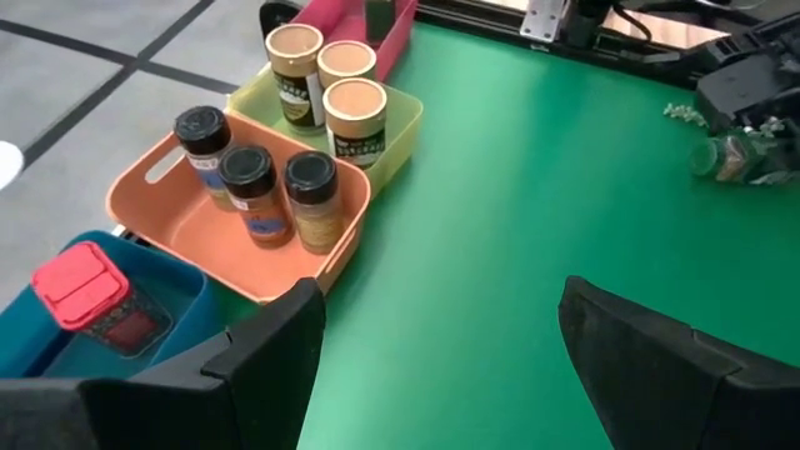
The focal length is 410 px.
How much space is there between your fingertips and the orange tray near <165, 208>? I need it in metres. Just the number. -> 0.385
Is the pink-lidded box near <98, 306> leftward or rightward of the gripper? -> left
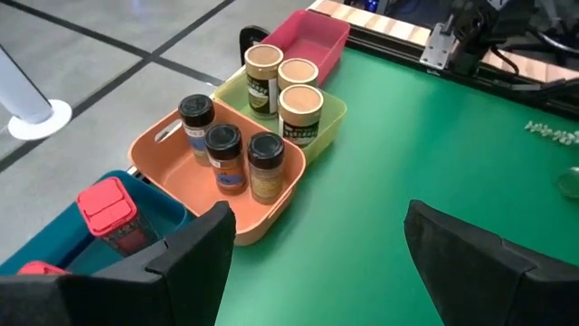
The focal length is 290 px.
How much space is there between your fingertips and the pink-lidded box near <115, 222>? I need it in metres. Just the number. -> 0.283
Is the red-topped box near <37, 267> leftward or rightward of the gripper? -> left
